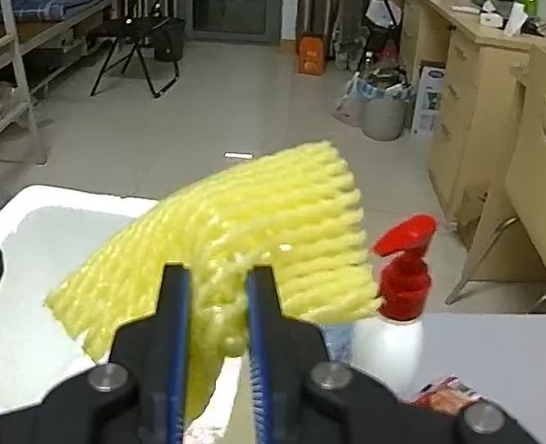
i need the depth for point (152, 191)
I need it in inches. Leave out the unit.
78.0
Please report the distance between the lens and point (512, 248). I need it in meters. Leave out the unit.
1.466
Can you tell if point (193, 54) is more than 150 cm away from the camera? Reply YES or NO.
YES
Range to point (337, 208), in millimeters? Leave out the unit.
147
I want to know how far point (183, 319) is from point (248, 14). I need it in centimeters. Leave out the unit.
392.2
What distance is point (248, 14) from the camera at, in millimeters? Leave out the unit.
3668
